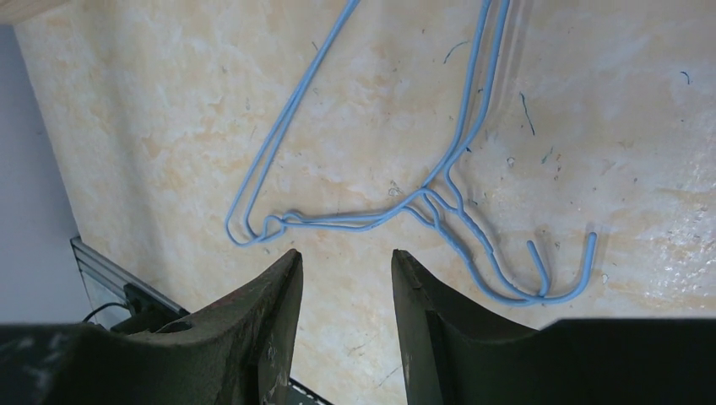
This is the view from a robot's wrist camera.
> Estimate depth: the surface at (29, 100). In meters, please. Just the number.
0.608
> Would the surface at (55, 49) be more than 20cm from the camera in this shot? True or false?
true
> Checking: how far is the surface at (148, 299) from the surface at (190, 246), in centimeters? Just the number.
19.3
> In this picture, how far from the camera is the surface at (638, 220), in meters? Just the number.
0.187
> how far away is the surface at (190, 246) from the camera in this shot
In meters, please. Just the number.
0.460
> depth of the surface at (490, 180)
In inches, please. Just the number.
8.8
